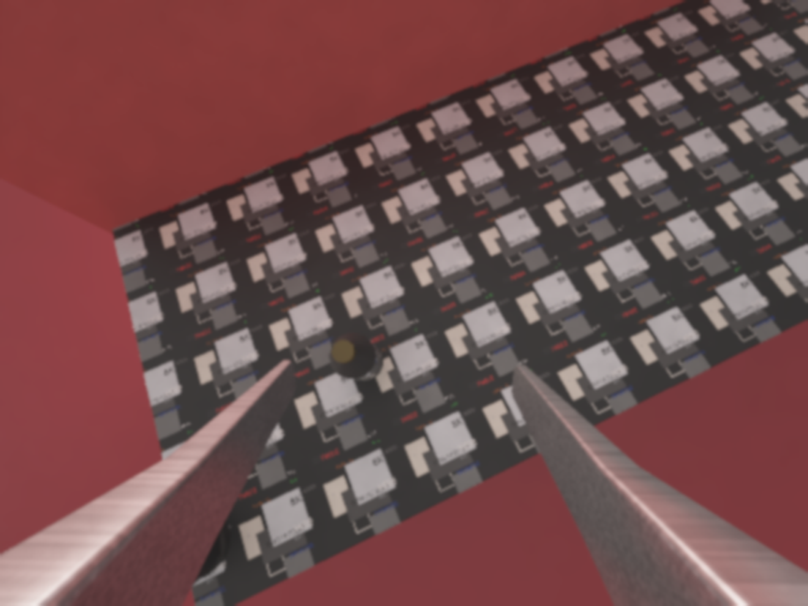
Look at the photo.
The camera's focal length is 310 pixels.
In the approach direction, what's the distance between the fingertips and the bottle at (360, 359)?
28 centimeters
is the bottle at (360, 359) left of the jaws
Yes
